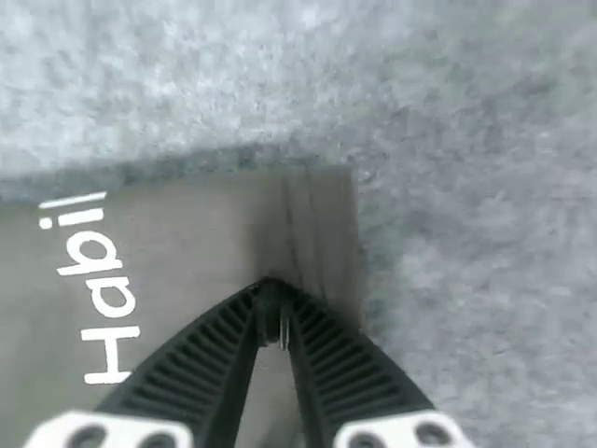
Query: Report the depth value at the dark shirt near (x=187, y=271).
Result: 13.0 centimetres
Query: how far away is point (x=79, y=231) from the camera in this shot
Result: 12.8 centimetres
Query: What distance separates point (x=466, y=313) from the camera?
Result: 14.1 centimetres
